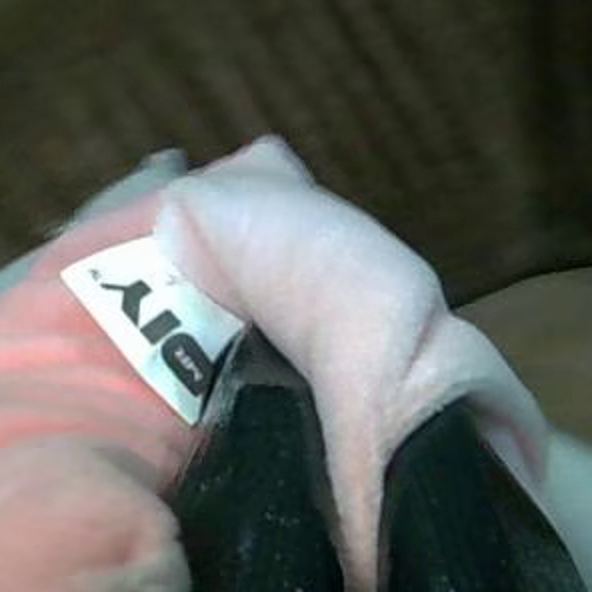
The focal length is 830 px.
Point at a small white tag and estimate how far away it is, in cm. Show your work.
Pixel: (169, 329)
Edges: (122, 353), (191, 284)
Size in pixels = √((191 − 122)² + (353 − 284)²) = 98 px
Real size ≈ 1.2 cm
Distance from the camera = focal length × real size / size in pixels = 830 × 1.2 / 98 = 10.2 cm
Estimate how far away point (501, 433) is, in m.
0.07
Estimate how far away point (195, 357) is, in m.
0.10
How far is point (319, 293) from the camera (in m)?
0.08
